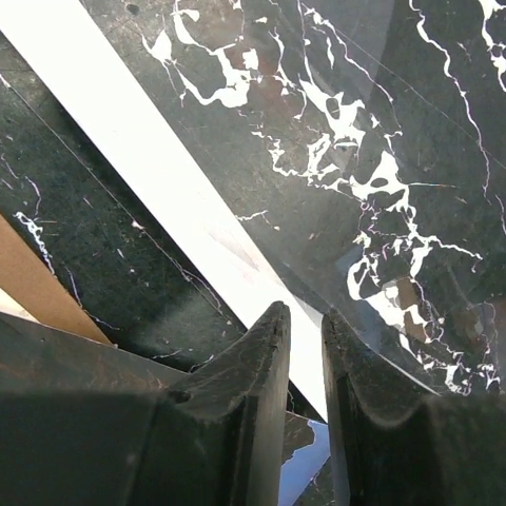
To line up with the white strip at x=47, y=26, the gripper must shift left.
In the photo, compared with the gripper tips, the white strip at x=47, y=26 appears higher.
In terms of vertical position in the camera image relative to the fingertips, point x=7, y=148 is further up.
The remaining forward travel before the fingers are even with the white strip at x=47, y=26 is 5.1 cm.
